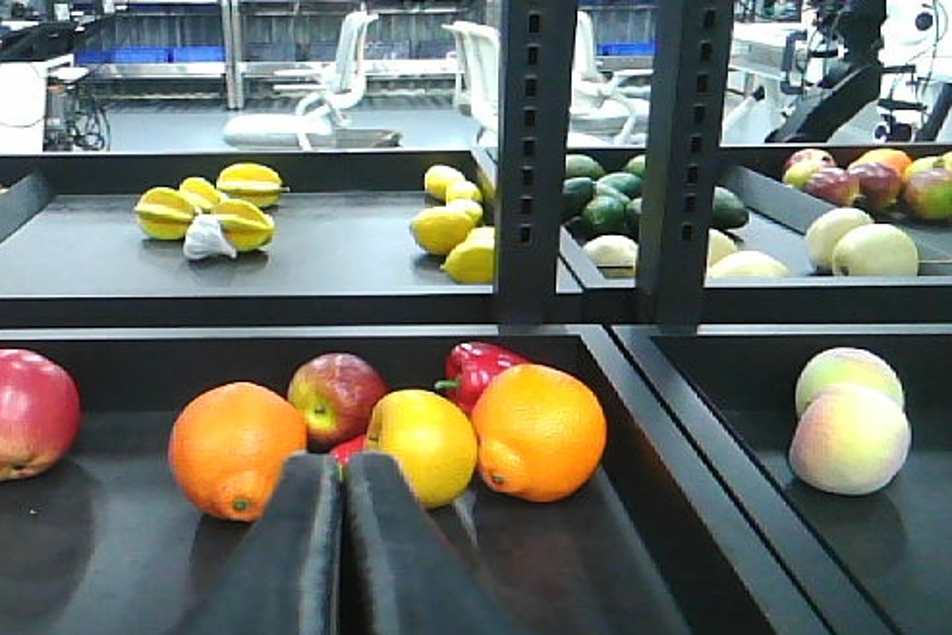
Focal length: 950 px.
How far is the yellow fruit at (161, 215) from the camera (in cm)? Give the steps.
Actual size: about 7.1 cm
Opposite edges: (151, 234), (177, 191)
Size in the image = sqrt((177 - 151)^2 + (234 - 191)^2) = 50 px
Depth = focal length * actual size / size in the image = 950 * 7.1 / 50 = 134.9 cm
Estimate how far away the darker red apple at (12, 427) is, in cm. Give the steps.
Actual size: about 9.4 cm
Opposite edges: (12, 350), (12, 479)
Size in the image = 479 - 350 = 129 px
Depth = focal length * actual size / size in the image = 950 * 9.4 / 129 = 69.2 cm
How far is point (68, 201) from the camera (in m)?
1.563
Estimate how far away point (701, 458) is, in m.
0.622
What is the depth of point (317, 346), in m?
0.809
